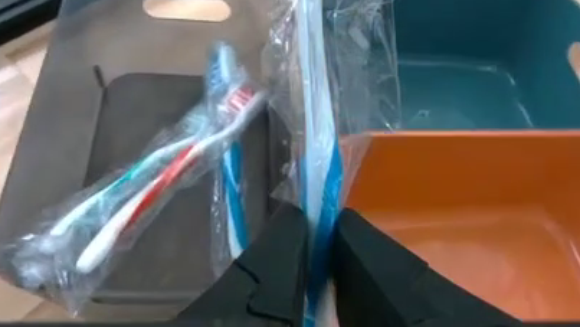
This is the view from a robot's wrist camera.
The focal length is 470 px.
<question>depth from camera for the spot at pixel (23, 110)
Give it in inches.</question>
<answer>approximately 12.6 inches</answer>
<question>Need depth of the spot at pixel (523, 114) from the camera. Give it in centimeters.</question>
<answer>approximately 37.8 centimeters</answer>
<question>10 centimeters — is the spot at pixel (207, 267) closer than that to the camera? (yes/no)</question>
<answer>no</answer>
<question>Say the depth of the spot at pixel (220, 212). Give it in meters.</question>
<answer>approximately 0.286 meters</answer>
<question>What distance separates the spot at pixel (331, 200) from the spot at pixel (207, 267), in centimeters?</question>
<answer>approximately 19.3 centimeters</answer>
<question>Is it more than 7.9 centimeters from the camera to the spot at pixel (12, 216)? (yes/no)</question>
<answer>yes</answer>
